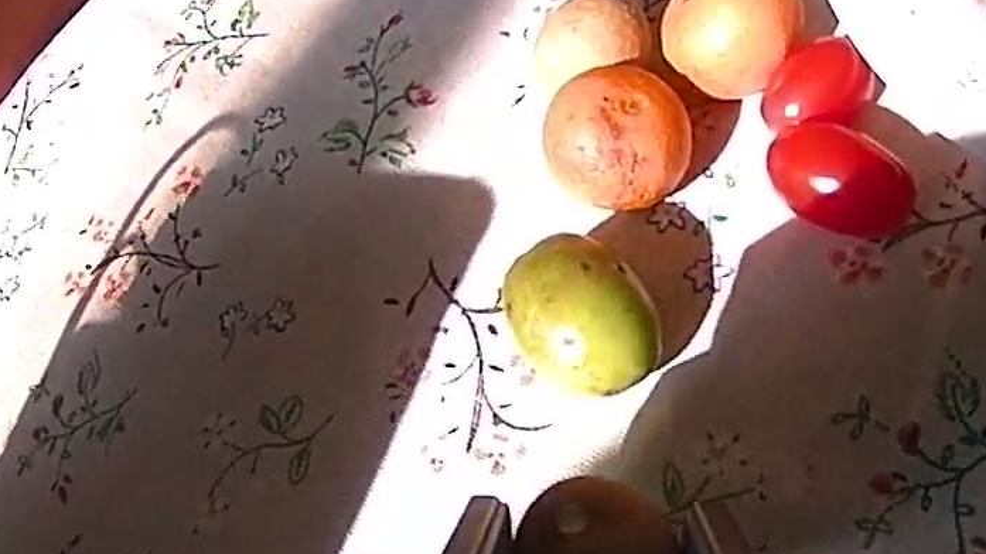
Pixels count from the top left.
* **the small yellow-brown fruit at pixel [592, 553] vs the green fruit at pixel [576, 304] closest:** the small yellow-brown fruit
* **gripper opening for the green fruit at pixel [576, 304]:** 0.026 m
